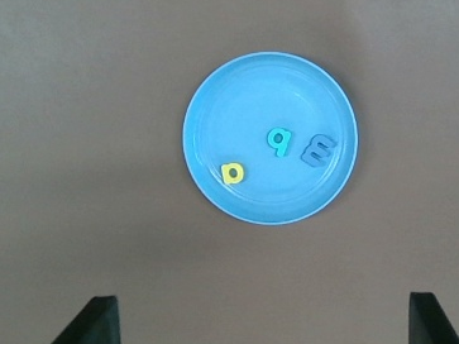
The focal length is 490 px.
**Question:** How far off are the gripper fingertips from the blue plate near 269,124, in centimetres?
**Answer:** 41.0 cm

